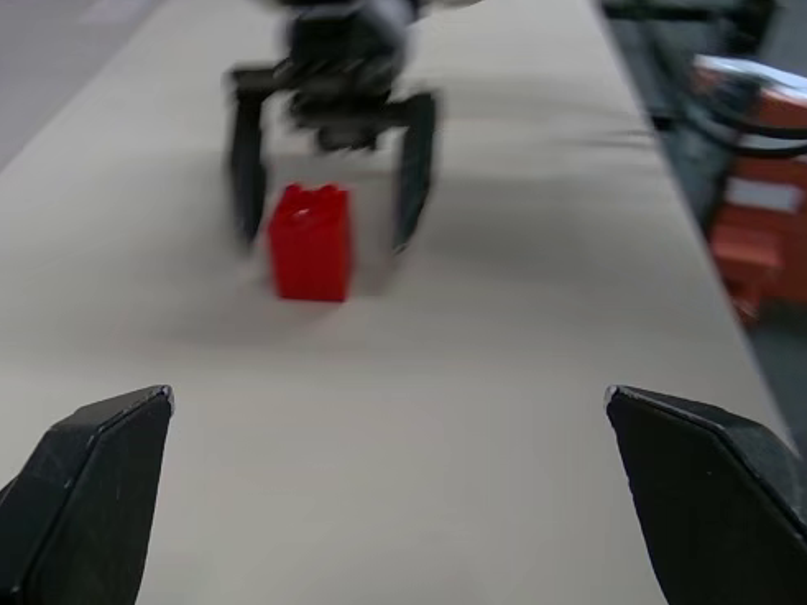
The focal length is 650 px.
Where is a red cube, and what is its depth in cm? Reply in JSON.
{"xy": [311, 258], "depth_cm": 26.3}
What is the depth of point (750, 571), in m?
0.069
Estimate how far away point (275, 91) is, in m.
0.285
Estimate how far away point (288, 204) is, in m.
0.264
